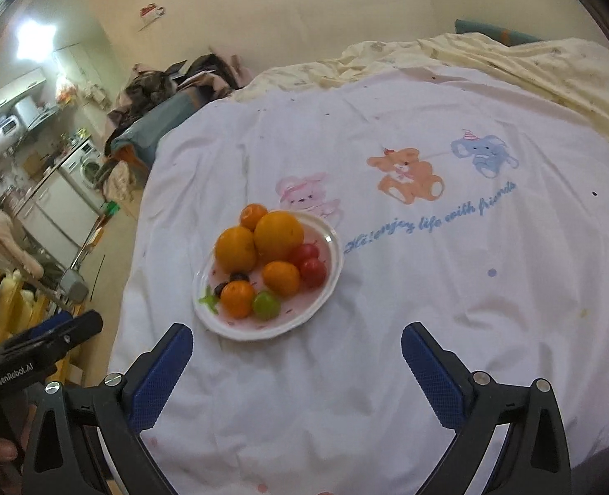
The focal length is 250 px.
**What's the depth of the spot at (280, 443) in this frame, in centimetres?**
It's 18.0 centimetres away.

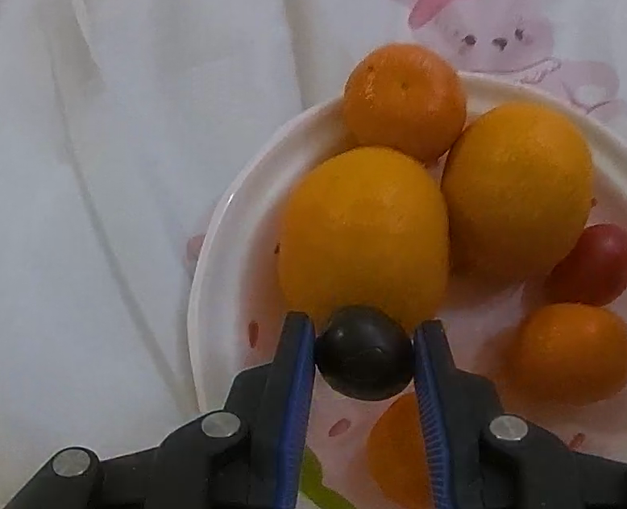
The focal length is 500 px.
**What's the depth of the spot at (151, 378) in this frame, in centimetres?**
It's 16.0 centimetres away.

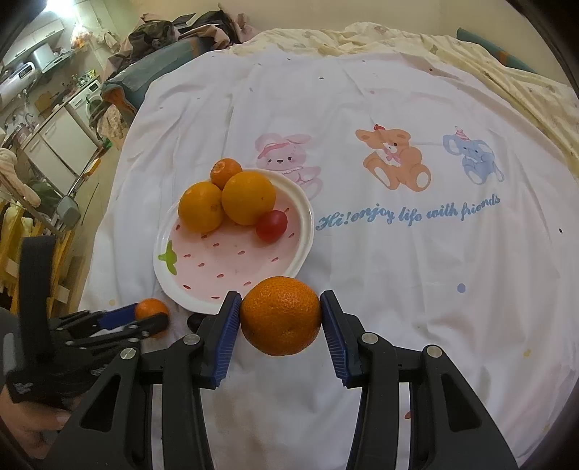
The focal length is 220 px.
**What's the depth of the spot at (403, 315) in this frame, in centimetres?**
It's 18.6 centimetres away.

